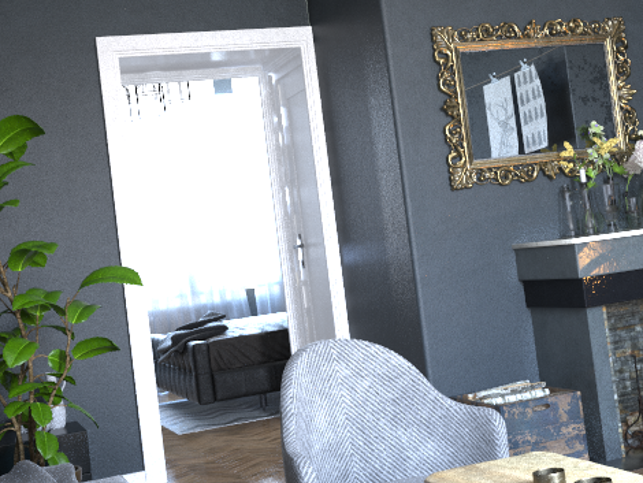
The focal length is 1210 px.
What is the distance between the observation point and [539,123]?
18.8 ft

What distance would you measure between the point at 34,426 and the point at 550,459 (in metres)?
2.98

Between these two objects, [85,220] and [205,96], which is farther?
[205,96]

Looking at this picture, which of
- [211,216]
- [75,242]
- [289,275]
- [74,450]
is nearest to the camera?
[74,450]

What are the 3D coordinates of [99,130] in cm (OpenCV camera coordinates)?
(-112, -57, 631)

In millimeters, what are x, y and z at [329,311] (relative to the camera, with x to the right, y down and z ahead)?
(48, 397, 7020)

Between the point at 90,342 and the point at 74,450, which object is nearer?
the point at 90,342

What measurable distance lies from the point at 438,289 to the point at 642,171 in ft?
4.09

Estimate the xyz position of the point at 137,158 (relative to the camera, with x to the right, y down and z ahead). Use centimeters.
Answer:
(-160, -74, 1088)

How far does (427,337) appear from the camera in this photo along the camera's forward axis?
5.55 meters

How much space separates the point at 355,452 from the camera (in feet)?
11.0

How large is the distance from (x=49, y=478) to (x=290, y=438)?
2.50 ft

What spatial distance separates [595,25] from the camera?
230 inches

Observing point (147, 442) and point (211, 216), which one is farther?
point (211, 216)

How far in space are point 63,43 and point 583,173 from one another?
270 centimetres

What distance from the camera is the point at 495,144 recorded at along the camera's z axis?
223 inches

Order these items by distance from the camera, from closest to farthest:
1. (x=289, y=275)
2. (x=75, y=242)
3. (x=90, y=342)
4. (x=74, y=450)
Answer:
(x=90, y=342)
(x=74, y=450)
(x=75, y=242)
(x=289, y=275)

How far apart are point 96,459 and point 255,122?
5468 millimetres

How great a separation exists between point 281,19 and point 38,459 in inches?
107

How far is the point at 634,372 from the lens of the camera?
5799 mm

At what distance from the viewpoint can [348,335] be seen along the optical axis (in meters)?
6.60

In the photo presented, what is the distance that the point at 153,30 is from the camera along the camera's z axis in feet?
21.0

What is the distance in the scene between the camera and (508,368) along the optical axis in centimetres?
566
